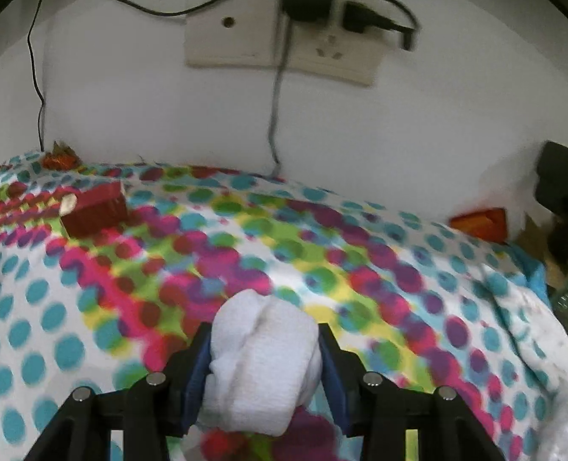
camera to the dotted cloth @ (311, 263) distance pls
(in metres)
The depth is 0.190 metres.

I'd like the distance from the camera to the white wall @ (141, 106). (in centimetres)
It's 23.6 centimetres away.

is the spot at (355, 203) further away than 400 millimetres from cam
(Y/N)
N

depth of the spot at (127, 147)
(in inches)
Maybe 10.7 inches.

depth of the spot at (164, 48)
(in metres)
I'd estimate 0.193 metres.

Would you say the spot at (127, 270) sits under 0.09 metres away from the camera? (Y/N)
N

